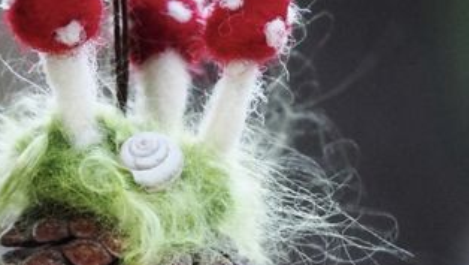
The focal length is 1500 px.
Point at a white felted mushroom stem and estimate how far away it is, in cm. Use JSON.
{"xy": [75, 92], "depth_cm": 27.4}
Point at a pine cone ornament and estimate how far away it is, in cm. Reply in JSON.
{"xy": [135, 223], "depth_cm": 26.6}
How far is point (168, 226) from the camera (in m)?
0.268
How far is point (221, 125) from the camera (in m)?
0.281
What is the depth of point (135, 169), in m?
0.272
